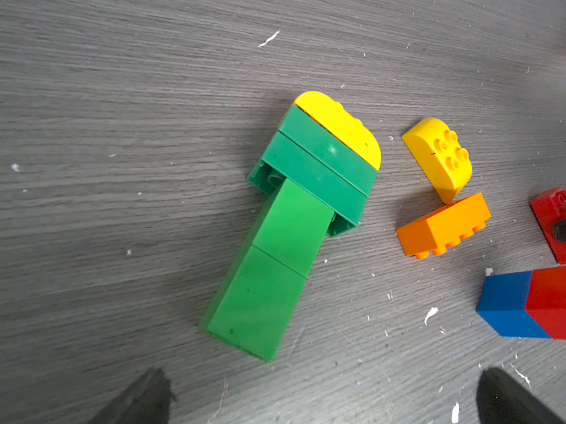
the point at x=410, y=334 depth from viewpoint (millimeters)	205
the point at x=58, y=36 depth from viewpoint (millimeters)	177
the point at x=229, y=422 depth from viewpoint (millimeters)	158
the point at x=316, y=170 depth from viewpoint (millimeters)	171
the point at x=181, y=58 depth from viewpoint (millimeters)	198
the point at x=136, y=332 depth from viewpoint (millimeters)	155
